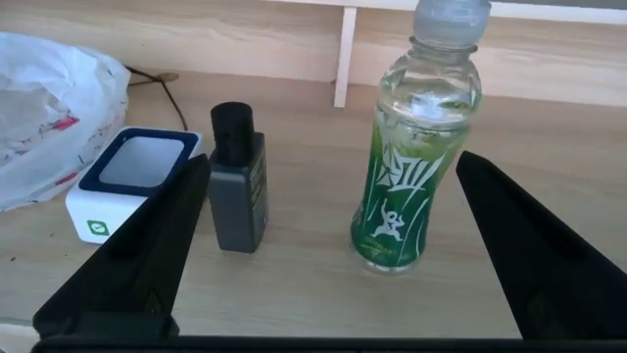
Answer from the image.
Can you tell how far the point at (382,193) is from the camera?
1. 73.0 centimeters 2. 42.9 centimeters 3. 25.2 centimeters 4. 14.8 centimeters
3
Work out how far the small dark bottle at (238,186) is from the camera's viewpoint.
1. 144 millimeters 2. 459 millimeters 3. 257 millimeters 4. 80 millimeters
3
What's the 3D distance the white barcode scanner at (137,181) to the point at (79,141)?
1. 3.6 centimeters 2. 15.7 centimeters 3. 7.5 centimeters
2
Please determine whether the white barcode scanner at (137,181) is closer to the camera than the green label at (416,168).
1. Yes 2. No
2
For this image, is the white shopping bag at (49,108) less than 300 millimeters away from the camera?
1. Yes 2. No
2
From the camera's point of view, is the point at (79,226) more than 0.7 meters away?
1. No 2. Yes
1
